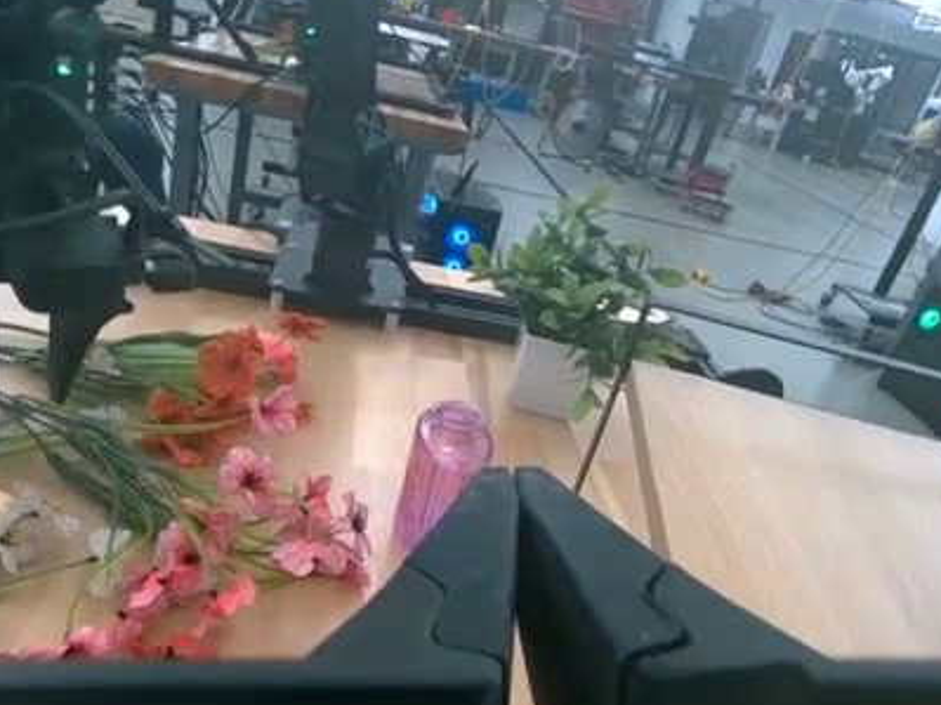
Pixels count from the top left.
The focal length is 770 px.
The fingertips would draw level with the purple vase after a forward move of 0.293 metres.
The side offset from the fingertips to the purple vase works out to 0.006 metres to the left.
